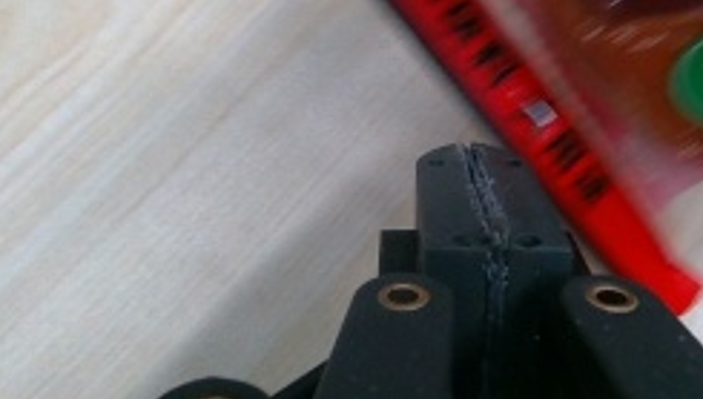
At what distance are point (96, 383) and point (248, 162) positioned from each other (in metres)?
0.056

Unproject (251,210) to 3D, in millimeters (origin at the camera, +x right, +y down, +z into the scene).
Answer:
(-23, 2, 147)

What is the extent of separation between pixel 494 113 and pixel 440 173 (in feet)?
0.052

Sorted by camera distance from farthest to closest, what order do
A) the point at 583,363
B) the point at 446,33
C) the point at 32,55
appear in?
the point at 32,55 > the point at 446,33 > the point at 583,363

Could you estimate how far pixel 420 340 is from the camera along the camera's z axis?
0.210 feet

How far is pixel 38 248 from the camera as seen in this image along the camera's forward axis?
146 mm

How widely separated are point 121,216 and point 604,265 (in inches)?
4.12

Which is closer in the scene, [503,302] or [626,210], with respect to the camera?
[503,302]

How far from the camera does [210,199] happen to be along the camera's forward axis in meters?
0.148

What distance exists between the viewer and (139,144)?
15.2cm

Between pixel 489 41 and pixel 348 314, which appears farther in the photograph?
pixel 489 41

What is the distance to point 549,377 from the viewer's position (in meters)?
0.076

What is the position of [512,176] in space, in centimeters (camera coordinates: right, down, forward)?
(2.4, -0.3, 9.1)

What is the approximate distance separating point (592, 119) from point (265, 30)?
0.088 m

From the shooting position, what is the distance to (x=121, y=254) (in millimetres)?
145

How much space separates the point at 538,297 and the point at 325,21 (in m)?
0.107

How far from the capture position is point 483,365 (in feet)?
0.257

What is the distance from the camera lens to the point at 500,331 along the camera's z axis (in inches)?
3.04

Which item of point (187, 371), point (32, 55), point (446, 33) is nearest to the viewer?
point (446, 33)

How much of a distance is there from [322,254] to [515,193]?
6.6cm

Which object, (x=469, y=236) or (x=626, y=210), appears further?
(x=626, y=210)

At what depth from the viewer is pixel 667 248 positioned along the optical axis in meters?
0.106

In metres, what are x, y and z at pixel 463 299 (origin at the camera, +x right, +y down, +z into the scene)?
(0.014, 0.012, 0.077)
